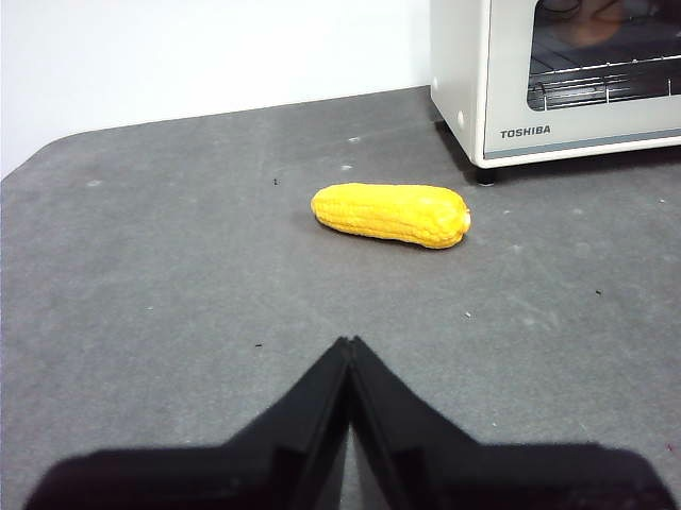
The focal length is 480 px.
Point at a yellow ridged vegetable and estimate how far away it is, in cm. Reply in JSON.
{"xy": [429, 217], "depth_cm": 35.0}
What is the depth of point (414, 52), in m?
0.71
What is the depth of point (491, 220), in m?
0.40
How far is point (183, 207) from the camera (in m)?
0.48
